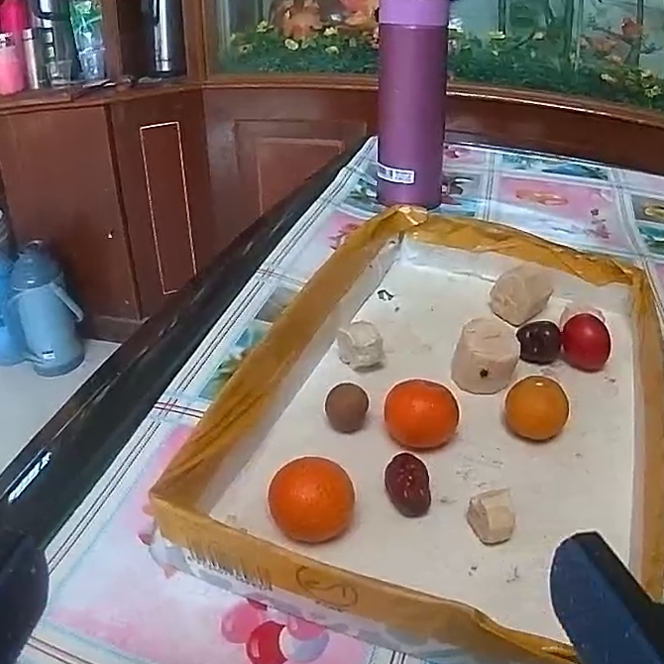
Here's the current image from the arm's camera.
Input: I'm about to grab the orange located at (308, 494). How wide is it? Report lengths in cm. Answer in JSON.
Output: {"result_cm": 3}
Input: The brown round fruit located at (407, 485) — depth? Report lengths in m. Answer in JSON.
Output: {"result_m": 0.25}
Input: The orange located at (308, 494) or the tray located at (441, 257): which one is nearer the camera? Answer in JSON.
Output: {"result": "orange"}
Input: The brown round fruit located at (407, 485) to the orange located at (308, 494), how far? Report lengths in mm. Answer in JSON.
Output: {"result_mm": 47}
